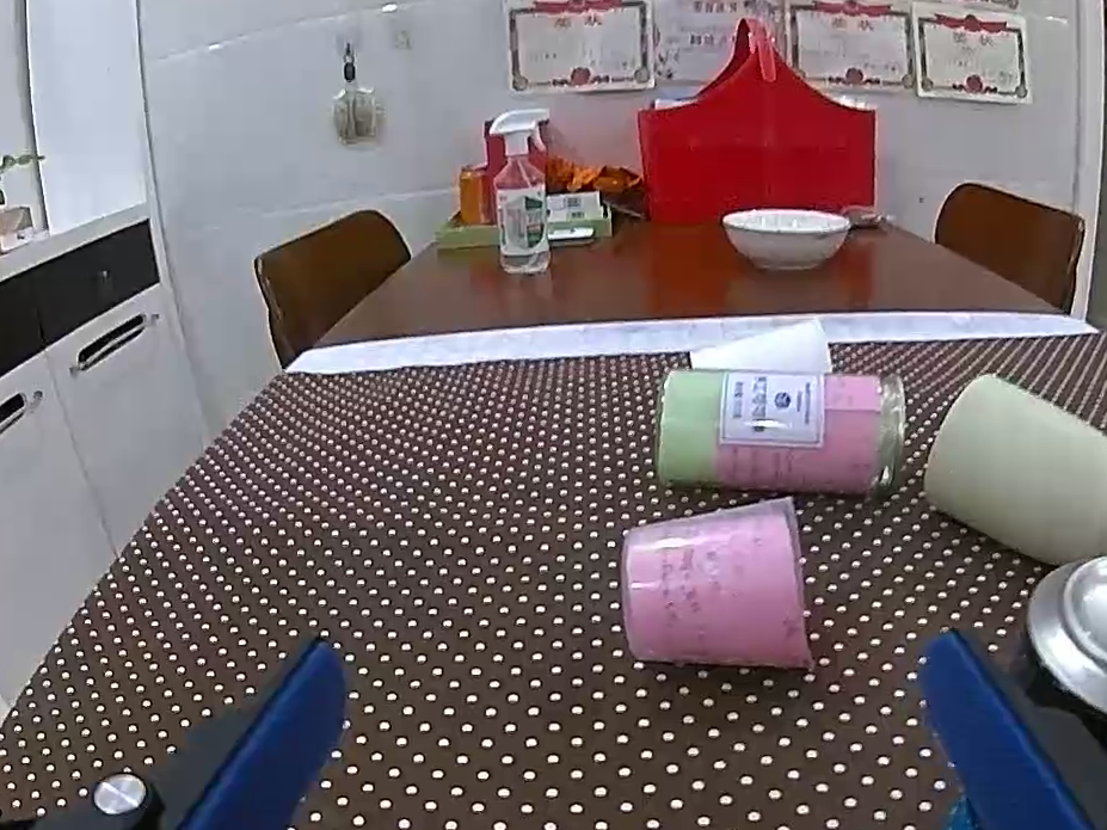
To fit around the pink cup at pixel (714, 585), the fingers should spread 0.067 m.
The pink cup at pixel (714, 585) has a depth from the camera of 0.268 m.
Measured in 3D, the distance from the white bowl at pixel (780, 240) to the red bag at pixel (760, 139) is 0.410 m.
